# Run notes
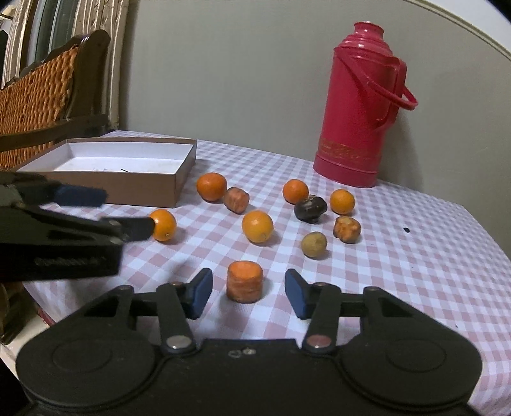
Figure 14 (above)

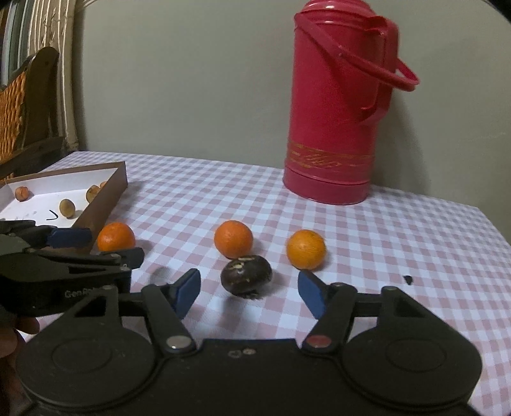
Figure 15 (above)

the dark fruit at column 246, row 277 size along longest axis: 4.1 cm
